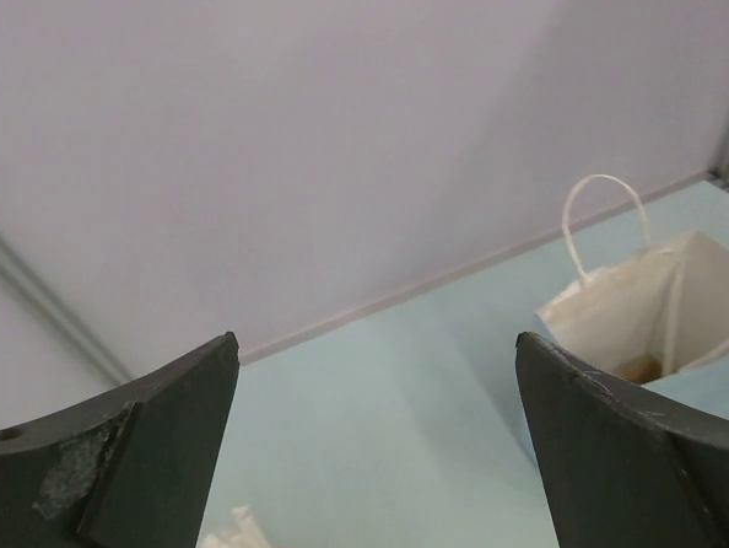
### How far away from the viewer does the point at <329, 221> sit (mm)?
722 millimeters.

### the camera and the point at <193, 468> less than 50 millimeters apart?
Nope.

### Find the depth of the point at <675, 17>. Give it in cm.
71.1 centimeters.

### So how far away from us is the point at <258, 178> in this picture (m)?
0.643 meters.

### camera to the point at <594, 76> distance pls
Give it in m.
0.725 meters.

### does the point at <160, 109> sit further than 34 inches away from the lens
Nope.

